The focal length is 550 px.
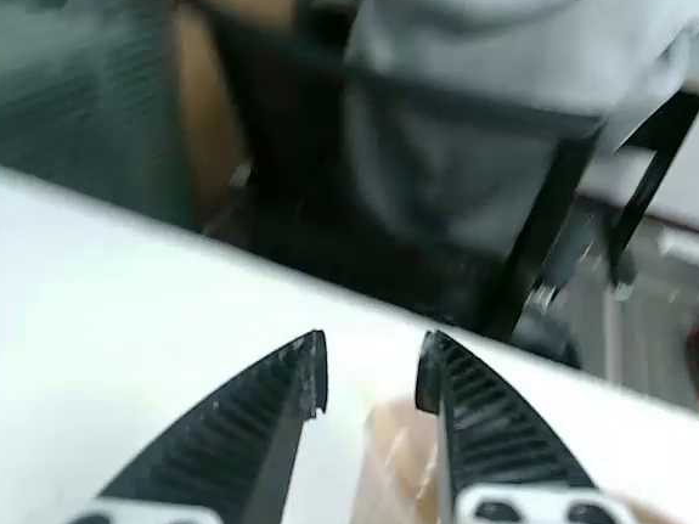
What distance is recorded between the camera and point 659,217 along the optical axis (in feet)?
6.295

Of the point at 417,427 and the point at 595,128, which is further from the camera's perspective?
the point at 595,128

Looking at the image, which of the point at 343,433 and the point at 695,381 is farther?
the point at 695,381

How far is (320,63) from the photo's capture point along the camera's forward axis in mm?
572

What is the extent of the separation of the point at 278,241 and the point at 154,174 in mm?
387

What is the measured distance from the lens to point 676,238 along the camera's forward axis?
6.339 feet

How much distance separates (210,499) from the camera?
83 millimetres

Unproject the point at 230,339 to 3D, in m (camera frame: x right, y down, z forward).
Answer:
(-0.099, 0.065, 0.463)

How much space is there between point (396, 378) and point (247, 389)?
1.150ft

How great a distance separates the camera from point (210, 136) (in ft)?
3.674

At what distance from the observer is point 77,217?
571 millimetres

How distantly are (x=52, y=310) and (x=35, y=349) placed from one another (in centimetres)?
4.5

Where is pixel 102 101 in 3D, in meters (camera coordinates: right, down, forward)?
(-0.397, -0.258, 0.889)

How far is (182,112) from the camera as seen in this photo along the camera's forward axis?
1.037 m

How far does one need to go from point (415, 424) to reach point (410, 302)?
1.485 feet

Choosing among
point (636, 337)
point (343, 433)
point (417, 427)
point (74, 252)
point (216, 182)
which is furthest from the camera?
point (636, 337)

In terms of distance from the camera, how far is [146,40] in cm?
91.8

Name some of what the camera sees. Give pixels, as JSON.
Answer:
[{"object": "blurred tan cup", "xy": [393, 460]}]
